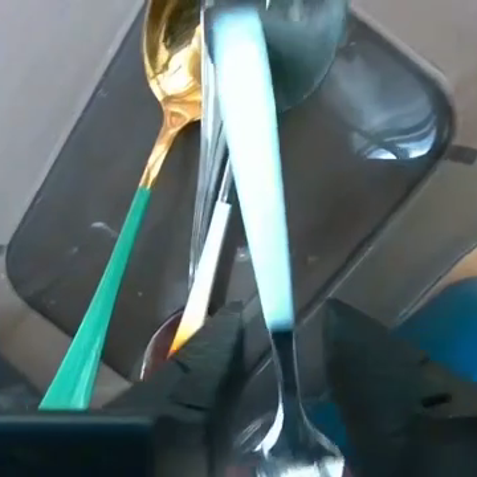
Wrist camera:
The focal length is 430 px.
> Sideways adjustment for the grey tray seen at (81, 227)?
3.2 inches left
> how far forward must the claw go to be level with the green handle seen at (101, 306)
1.3 inches
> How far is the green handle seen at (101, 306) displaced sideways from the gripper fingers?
2.3 inches left
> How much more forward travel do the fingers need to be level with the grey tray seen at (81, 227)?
3.2 inches
